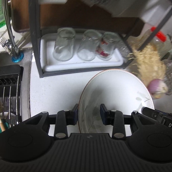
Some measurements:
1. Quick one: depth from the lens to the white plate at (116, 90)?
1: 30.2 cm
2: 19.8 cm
2
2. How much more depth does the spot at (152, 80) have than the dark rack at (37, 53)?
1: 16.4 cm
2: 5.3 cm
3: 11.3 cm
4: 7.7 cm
4
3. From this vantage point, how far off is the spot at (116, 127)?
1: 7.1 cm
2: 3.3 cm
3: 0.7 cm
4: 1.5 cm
1
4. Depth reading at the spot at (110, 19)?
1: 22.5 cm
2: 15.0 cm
1
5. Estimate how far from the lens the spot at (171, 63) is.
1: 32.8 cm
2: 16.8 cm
1
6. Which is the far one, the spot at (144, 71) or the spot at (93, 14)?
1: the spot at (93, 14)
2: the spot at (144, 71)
2
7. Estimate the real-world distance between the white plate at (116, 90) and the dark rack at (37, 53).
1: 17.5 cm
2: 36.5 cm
1
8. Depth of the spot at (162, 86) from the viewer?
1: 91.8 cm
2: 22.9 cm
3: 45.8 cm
2
